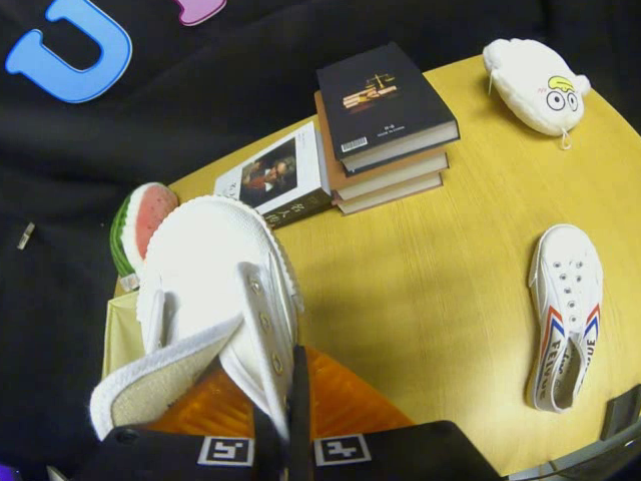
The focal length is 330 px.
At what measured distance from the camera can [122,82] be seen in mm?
599

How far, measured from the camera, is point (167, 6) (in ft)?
1.51

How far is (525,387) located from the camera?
11.21 inches

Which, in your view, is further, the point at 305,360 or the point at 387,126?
the point at 387,126

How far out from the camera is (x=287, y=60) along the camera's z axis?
0.65 meters

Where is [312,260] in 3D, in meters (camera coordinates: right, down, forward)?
(-0.012, 0.036, 0.526)

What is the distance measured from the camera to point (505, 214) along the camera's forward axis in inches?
16.00

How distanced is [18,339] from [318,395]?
1.19 metres

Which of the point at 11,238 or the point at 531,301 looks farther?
the point at 11,238

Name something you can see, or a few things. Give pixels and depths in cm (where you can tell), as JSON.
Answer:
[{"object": "desk", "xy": [436, 286], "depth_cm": 41.2}, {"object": "white shoe", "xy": [219, 286]}]

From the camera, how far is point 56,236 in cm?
94.3

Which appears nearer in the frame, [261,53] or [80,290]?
[261,53]

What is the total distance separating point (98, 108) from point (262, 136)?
46.1 cm

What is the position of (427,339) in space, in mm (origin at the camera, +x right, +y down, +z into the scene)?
(136, 142, 382)

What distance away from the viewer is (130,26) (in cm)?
47.7

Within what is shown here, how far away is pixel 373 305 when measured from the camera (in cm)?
44.2

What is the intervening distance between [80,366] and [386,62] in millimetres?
1358

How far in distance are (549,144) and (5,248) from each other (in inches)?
59.83
